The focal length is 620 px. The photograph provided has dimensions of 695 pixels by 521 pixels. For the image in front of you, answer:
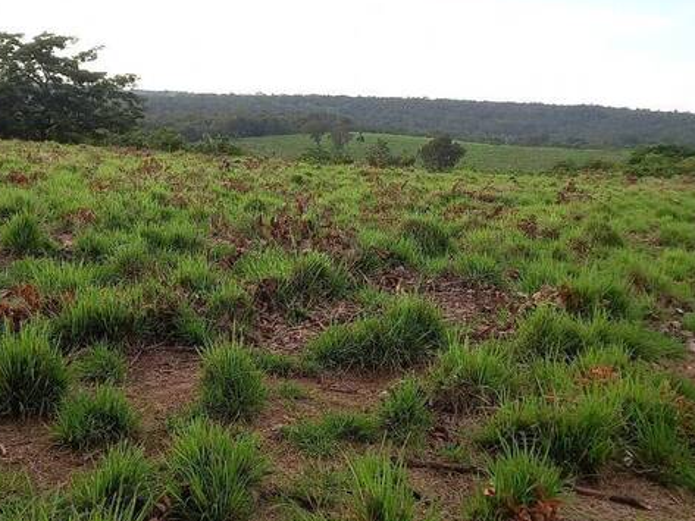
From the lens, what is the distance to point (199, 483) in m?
2.75

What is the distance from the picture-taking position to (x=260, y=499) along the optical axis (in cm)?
294

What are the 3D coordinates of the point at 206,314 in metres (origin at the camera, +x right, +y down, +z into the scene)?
(-1.14, 0.44, 4.96)

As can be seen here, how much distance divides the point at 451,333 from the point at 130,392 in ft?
7.90

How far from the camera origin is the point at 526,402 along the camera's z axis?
3.69 metres

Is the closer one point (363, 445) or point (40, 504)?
point (40, 504)

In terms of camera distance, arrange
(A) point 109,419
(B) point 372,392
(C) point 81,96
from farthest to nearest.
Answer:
(C) point 81,96, (B) point 372,392, (A) point 109,419

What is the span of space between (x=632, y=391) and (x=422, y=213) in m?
6.24

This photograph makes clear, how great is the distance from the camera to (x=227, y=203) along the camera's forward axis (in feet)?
30.8

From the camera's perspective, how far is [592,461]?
3400 millimetres

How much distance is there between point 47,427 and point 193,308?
1.77 meters

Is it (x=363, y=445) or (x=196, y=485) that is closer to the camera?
(x=196, y=485)

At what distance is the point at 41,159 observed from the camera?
41.5 feet

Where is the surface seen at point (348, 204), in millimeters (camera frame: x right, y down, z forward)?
(17, -954, 10519)

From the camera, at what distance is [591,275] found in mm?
6166

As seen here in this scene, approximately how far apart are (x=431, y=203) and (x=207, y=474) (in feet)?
30.2

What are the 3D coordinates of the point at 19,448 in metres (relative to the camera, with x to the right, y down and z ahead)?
(-1.71, 0.98, 3.16)

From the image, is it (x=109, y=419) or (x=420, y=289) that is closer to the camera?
(x=109, y=419)

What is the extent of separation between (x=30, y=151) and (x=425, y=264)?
11.2 meters

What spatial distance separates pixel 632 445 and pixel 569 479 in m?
0.59

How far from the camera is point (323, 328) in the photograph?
16.6ft

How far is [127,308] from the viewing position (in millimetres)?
4527

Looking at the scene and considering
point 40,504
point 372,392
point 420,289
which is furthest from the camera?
point 420,289
